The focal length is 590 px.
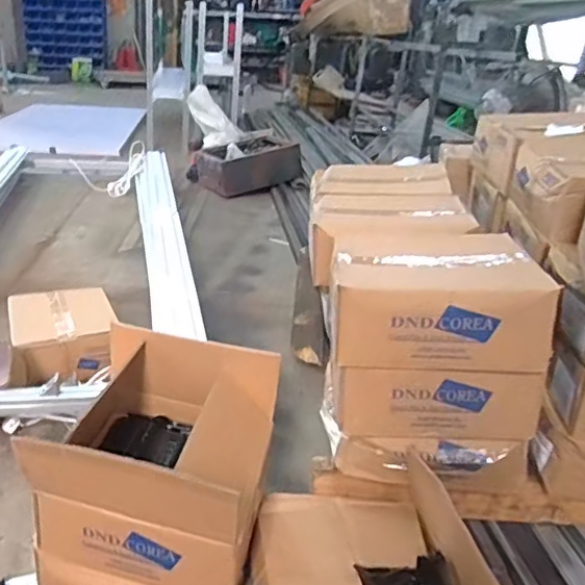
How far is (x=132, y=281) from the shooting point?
224.6 centimetres

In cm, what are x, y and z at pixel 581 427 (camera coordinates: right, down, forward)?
(46.0, 22.0, 102.0)

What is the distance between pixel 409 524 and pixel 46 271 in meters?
1.730

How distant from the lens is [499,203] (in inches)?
55.44

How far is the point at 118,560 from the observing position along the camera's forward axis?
835 millimetres

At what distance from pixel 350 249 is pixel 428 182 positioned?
19.08 inches

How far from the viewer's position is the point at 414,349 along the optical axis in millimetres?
919

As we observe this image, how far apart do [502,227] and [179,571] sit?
1.009 m

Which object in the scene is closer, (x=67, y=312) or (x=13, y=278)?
(x=67, y=312)

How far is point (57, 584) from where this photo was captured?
0.890m

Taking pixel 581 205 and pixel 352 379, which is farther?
pixel 581 205

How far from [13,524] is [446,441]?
809mm

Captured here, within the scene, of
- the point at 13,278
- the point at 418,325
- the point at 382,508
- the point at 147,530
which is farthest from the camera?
the point at 13,278

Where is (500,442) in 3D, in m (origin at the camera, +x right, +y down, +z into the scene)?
(0.332, 0.247, 1.012)

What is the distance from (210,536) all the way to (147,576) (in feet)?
0.529

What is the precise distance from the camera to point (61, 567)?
34.43 inches

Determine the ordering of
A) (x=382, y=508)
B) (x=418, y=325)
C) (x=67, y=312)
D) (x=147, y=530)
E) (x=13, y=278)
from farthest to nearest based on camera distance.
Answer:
(x=13, y=278) > (x=67, y=312) > (x=382, y=508) > (x=418, y=325) > (x=147, y=530)

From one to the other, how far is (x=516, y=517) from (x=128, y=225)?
1.992 m

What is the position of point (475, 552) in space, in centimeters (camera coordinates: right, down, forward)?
(23.7, 34.6, 81.8)

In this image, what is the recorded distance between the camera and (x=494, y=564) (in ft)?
3.710

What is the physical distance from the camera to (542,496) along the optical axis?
43.47 inches

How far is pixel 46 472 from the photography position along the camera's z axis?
2.488ft
